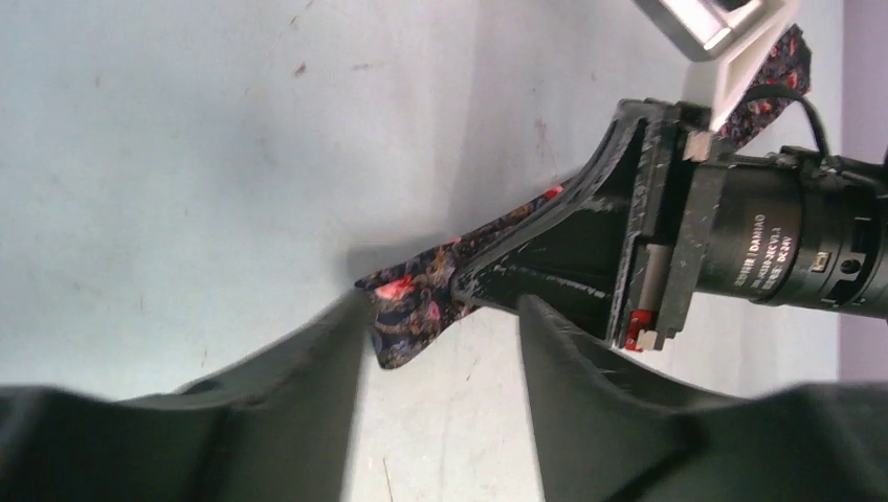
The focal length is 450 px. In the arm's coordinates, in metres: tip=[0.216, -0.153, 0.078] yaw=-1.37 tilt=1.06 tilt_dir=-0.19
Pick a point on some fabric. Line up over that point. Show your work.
Fabric: pixel (408, 288)
Where the gripper would land: (350, 296)
Offset right in the picture ≈ 0.018 m
Offset up in the picture ≈ 0.004 m
Picture right, in the arm's axes = (cos(yaw), sin(yaw)) = (cos(-1.37), sin(-1.37)) = (0.199, -0.980)
Picture up, in the arm's axes = (-sin(yaw), cos(yaw)) = (0.980, 0.199)
Move = offset right × picture right + offset up × picture up = 0.018 × (0.199, -0.980) + 0.004 × (0.980, 0.199) = (0.008, -0.017) m
New position = tip + move = (0.216, -0.153) + (0.008, -0.017) = (0.224, -0.170) m
Length of the move = √(0.008² + (-0.017)²) = 0.019 m
Lined up before the move (within 0.02 m)? 0.019 < 0.02, so yes
